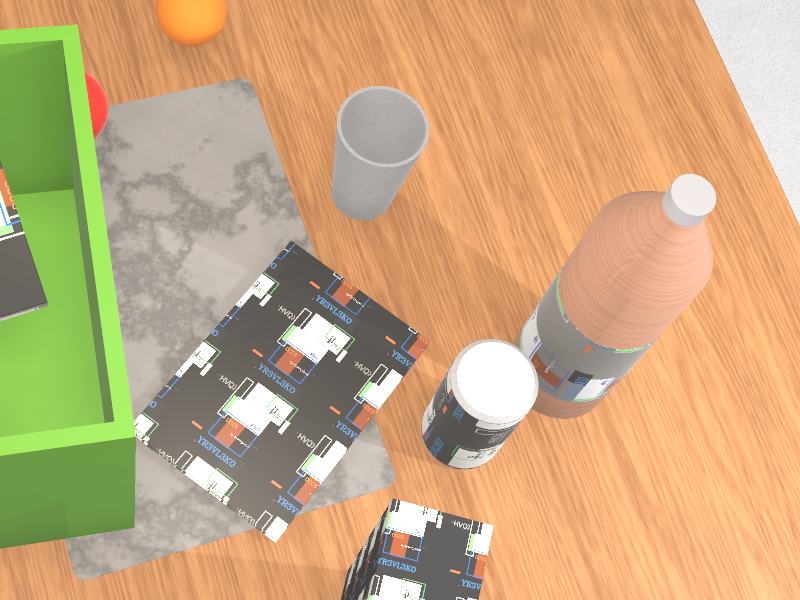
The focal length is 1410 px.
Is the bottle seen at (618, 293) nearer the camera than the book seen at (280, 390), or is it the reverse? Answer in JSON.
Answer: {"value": "bottle"}
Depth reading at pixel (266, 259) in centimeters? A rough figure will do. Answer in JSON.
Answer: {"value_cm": 116}
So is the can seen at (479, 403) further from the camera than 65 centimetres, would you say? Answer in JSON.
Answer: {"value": true}
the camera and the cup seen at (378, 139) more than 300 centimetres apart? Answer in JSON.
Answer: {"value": false}
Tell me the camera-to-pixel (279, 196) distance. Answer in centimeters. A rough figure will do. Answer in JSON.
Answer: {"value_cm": 119}
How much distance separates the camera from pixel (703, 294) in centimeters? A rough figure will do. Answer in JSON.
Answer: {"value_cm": 122}
